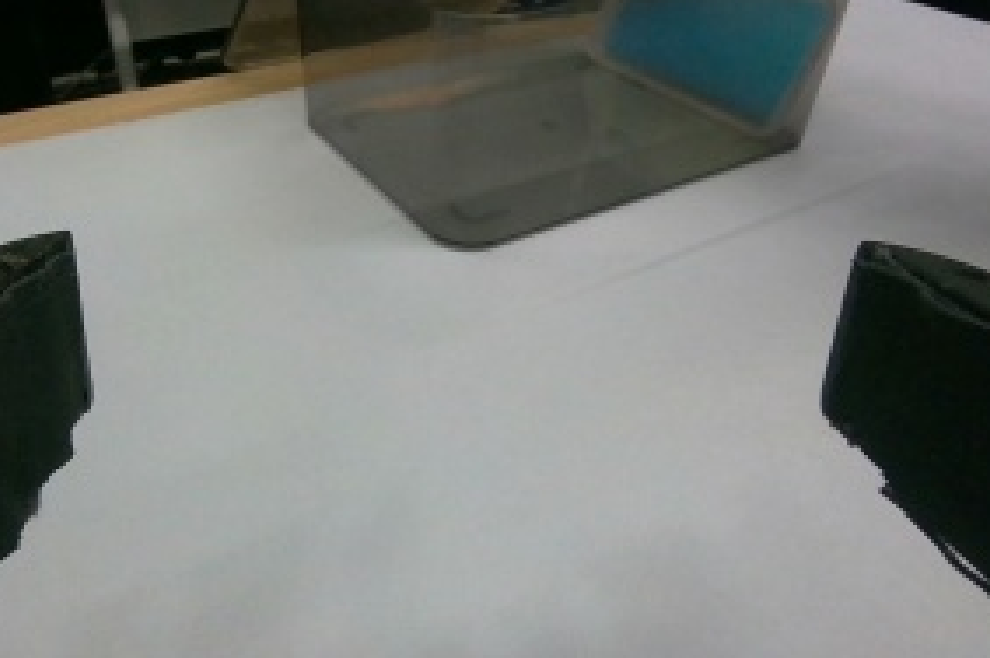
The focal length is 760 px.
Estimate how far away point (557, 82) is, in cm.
29.2
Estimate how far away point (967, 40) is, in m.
0.536
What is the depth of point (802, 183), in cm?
36.3
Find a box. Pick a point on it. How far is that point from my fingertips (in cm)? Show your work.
Where the fingertips would meet: at (449, 289), depth ≈ 11.4 cm
Box: at (561, 61), depth ≈ 28.8 cm
Ahead = object depth - fingertip depth = 28.8 - 11.4 = 17.4 cm
Right of the fingertips ≈ 5.7 cm
Down from the fingertips ≈ -7.5 cm
Distance = sqrt(ahead^2 + right^2 + down^2) = sqrt(17.4^2 + 5.7^2 + (-7.5)^2) = 19.8 cm
